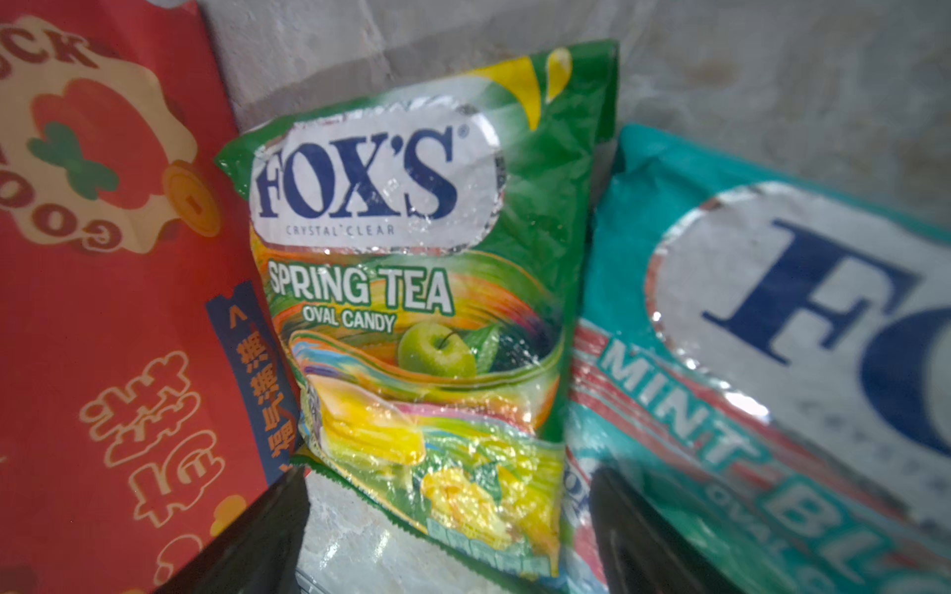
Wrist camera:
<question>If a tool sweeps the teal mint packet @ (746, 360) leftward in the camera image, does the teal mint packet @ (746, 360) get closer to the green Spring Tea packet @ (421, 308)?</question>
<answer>yes</answer>
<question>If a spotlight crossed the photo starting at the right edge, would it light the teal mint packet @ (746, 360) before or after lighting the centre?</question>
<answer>before</answer>
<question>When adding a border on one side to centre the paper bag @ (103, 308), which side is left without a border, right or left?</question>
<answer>right</answer>
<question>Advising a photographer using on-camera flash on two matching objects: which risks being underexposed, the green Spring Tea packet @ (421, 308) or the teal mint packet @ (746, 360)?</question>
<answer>the green Spring Tea packet</answer>
